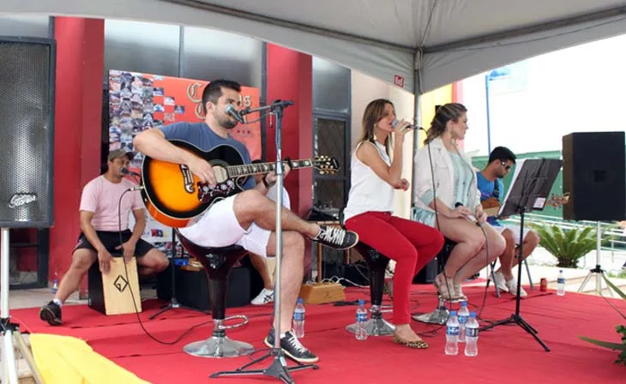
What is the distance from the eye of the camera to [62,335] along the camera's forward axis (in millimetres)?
3480

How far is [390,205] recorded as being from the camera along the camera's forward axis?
3.69 meters

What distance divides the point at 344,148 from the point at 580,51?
1186cm

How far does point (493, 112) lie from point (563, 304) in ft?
52.8

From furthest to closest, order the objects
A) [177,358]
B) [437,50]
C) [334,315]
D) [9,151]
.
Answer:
[437,50]
[334,315]
[177,358]
[9,151]

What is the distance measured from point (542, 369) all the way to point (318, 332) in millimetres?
1390

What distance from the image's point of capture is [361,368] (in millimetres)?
2785

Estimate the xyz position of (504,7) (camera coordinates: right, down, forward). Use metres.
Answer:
(1.58, -1.53, 4.81)

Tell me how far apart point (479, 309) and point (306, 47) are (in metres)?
2.50

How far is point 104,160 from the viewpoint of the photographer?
598 cm

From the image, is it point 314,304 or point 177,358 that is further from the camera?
point 314,304

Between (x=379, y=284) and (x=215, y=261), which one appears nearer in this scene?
(x=215, y=261)

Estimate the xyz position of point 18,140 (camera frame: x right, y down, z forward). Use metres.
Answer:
(-1.25, -0.22, 2.47)

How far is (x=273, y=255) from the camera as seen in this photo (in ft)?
9.74

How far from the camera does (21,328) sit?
12.4ft

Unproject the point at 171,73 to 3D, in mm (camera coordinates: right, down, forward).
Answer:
(-1595, -1343, 6586)

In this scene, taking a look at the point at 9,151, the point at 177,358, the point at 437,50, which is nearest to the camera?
the point at 9,151

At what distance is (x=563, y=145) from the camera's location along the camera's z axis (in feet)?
18.7

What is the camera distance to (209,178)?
107 inches

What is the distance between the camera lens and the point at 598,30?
450 centimetres

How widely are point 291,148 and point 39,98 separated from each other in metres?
4.57

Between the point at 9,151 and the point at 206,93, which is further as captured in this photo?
the point at 206,93

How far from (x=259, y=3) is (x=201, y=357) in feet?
8.28
